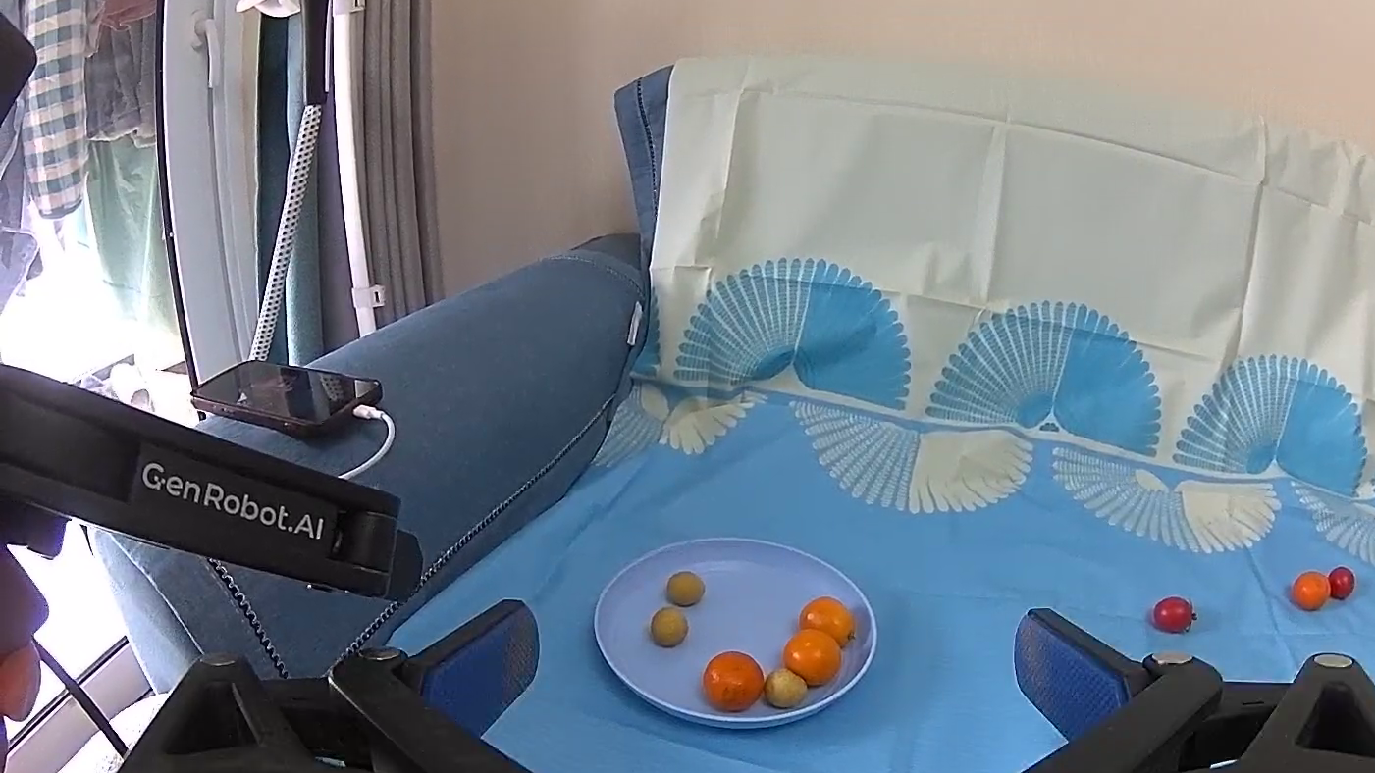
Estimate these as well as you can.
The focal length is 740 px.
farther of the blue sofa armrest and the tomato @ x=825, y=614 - the blue sofa armrest
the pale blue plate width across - 0.191 metres
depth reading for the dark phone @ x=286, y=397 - 0.422 metres
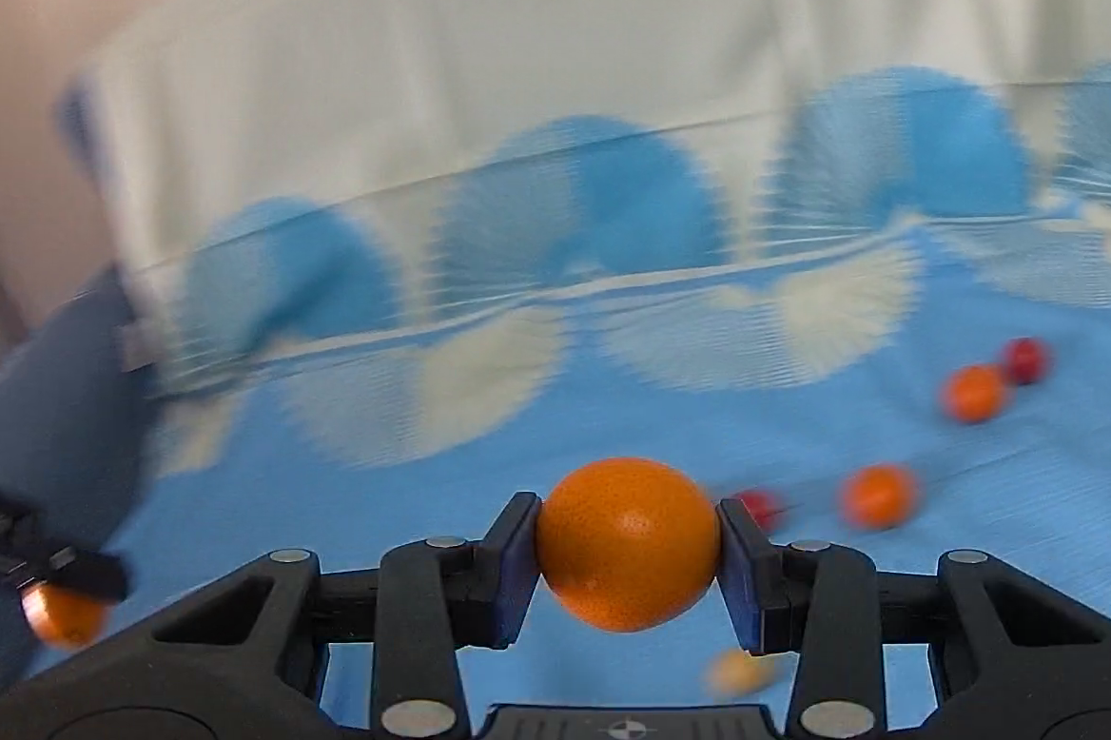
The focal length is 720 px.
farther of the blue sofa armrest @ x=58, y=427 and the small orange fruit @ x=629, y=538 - the blue sofa armrest
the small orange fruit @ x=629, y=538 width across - 0.031 metres
